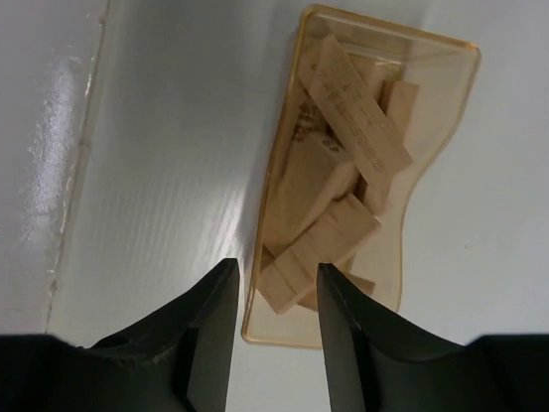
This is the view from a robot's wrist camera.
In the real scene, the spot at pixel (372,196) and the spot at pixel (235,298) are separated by 4.1 in, point to point.
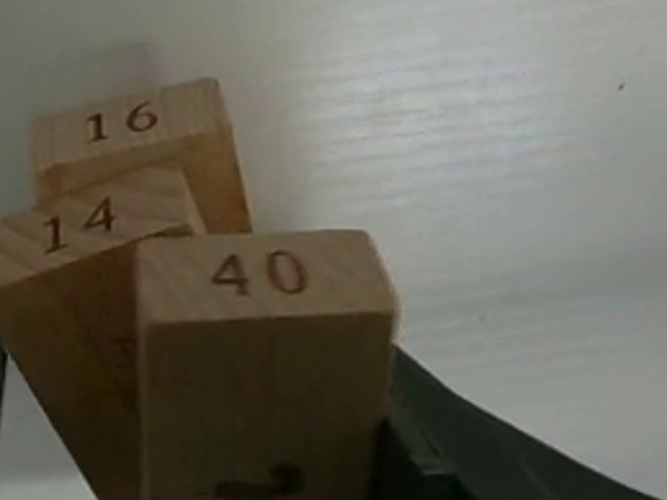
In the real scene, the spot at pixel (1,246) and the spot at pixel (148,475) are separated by 1.2 in, point to point.
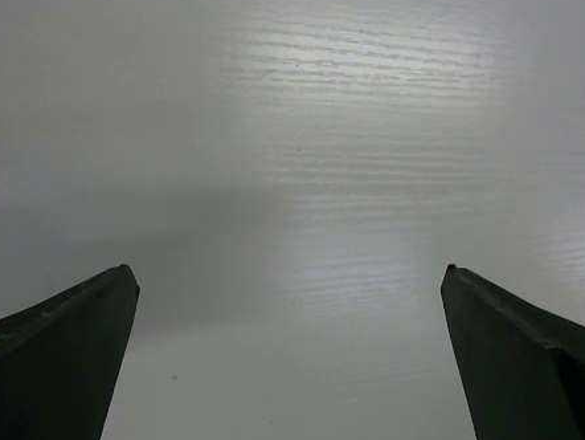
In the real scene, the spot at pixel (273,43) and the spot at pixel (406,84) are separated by 2.5 in, point to point.
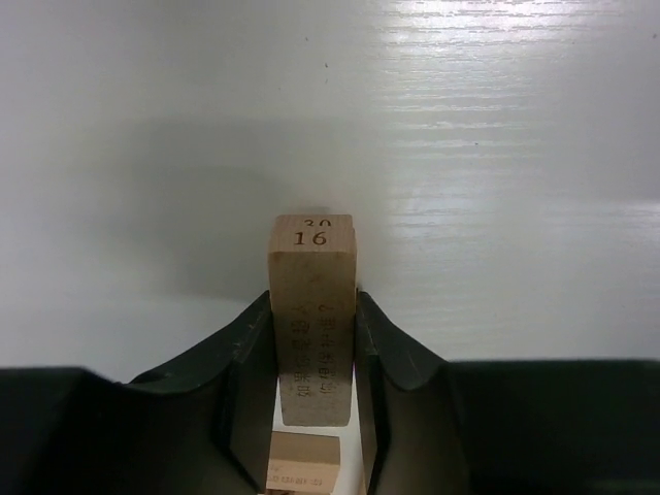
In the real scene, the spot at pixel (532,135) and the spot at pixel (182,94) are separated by 4.1 in, point to point.
